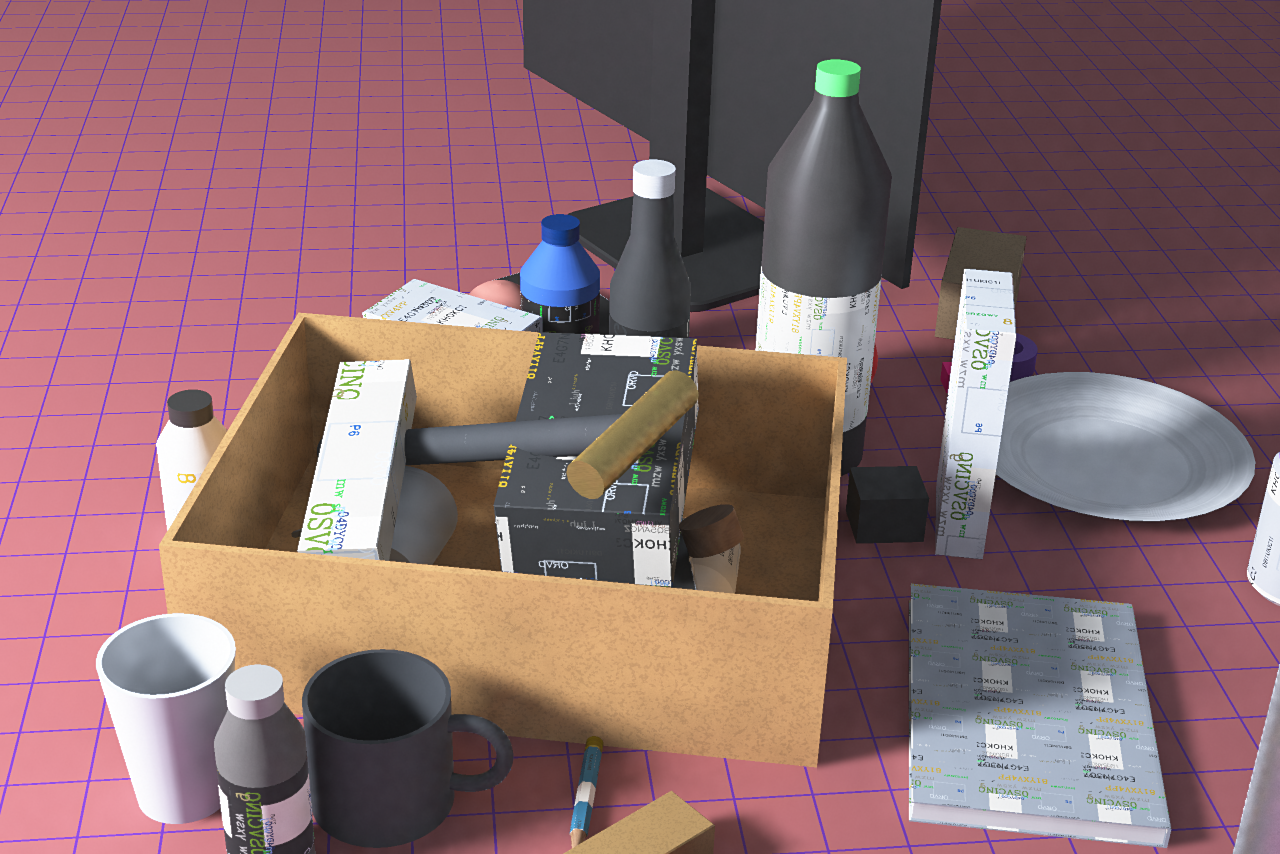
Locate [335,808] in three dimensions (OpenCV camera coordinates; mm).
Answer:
(-173, 217, 1061)

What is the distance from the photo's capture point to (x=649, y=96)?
1726 millimetres

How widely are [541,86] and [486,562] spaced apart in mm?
920

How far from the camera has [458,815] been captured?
43.05 inches

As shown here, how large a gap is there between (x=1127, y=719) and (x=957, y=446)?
226 millimetres

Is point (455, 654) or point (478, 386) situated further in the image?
point (478, 386)

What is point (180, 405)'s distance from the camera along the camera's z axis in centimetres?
127.4

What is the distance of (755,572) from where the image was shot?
130.4 cm

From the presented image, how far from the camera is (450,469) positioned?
1407 mm

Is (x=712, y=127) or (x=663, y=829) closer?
(x=663, y=829)

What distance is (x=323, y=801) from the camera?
1.066 meters

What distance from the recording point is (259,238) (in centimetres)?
174.3

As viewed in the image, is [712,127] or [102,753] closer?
[102,753]

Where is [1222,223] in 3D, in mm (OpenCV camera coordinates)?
(570, -199, 1829)

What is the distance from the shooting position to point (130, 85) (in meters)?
2.063

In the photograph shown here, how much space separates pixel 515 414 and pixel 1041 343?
49.7cm

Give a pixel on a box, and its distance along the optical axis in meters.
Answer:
[361, 462], 1.211 meters

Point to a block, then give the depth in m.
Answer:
(887, 504), 1.327 m

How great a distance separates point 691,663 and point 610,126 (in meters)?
1.005
